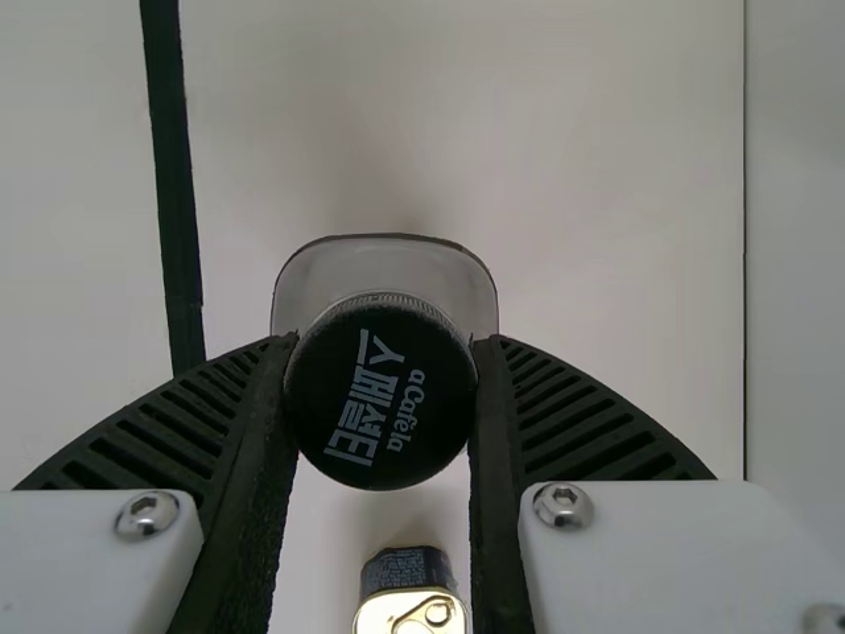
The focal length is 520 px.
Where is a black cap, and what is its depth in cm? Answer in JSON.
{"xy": [379, 379], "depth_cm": 10.1}
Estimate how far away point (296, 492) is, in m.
0.290
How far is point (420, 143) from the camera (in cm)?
27.8
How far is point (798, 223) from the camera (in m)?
0.259
